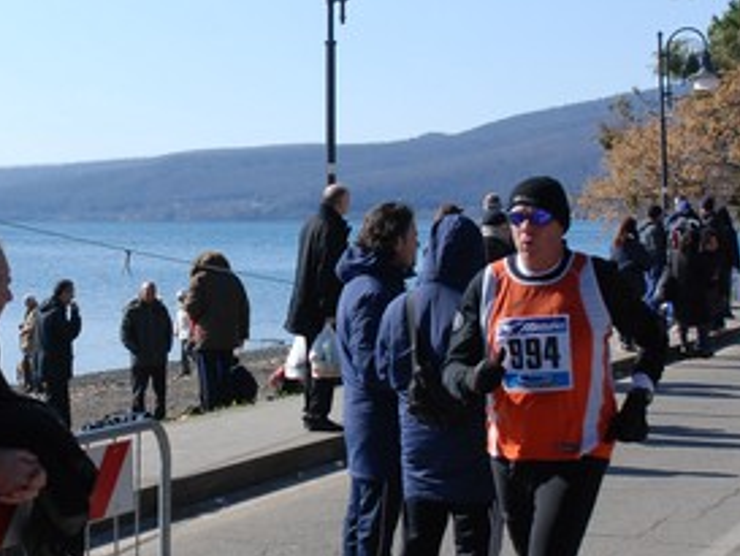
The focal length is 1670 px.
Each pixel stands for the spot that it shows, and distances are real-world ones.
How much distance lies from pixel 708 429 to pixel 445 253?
30.8 ft

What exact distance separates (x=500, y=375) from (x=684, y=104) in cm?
4229

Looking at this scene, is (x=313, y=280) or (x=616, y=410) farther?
(x=313, y=280)

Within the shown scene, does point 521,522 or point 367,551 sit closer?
point 521,522

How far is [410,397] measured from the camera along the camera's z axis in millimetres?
6683

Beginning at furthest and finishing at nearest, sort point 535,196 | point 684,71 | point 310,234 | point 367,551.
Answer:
1. point 684,71
2. point 310,234
3. point 367,551
4. point 535,196

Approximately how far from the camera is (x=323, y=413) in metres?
14.0

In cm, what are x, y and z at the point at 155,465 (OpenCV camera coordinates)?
(-151, 132, 1174)

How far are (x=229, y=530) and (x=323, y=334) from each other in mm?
3088

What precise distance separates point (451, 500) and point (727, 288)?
20.6m

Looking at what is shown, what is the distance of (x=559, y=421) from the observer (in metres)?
5.86

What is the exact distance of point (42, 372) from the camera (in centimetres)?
2025

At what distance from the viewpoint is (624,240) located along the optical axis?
72.5 ft

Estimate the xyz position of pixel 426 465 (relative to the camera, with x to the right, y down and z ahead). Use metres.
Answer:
(0.22, 0.75, 6.72)

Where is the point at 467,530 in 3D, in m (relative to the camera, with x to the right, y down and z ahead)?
(0.38, 1.00, 6.67)

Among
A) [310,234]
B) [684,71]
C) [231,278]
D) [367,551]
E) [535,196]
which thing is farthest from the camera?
[684,71]

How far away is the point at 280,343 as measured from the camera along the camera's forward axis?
49734mm

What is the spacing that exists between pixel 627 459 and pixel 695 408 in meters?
4.15

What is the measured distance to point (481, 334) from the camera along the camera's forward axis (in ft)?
20.2

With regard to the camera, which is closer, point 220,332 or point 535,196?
point 535,196

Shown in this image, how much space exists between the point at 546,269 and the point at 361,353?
1.44m

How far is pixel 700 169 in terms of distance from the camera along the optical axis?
4536 cm

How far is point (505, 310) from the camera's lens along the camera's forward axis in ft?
19.8
